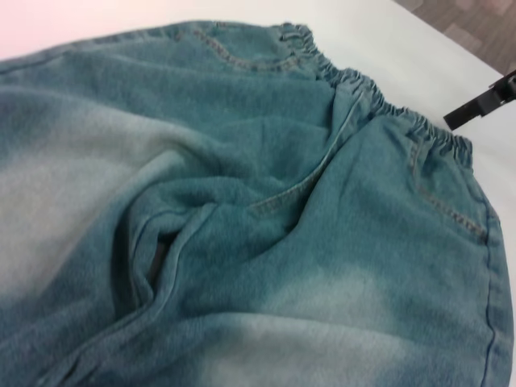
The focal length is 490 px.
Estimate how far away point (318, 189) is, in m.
0.34
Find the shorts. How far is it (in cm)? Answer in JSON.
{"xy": [243, 202], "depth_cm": 31.2}
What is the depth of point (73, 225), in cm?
27.3
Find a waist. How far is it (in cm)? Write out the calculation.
Position in the image: (363, 92)
Edge pixels: (280, 33), (470, 166)
Span in pixels = √((470 - 280)² + (166 - 33)²) = 232 px
Physical span ≈ 21.7 cm
Distance from the camera = focal length · physical span / span in pixels = 490 · 21.7 / 232 = 45.8 cm
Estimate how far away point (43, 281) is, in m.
0.24
